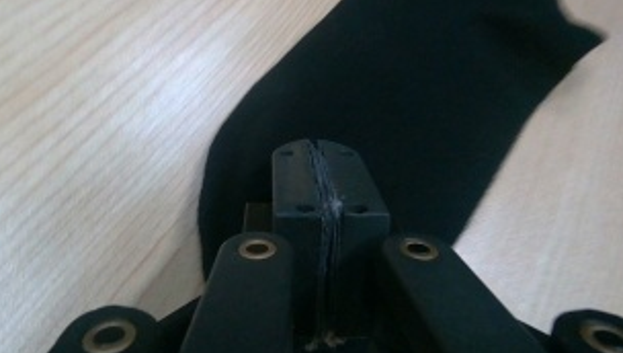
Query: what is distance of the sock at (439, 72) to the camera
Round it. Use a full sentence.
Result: The sock at (439, 72) sits 0.16 metres from the camera.
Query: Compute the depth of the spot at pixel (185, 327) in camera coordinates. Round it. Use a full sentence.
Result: The spot at pixel (185, 327) appears at a camera distance of 0.07 metres.
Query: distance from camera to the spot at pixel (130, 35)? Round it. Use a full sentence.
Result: The spot at pixel (130, 35) has a depth from the camera of 0.14 metres.
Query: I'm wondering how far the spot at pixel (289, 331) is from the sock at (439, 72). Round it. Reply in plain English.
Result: Straight-line distance, the sock at (439, 72) to the spot at pixel (289, 331): 0.12 metres.
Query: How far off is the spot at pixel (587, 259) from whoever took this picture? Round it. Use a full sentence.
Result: Measured from the camera, the spot at pixel (587, 259) is 0.14 metres away.
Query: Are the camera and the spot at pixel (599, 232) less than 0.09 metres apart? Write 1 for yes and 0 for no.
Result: 0
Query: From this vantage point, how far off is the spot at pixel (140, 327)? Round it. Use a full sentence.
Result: The camera is separated from the spot at pixel (140, 327) by 0.06 metres.
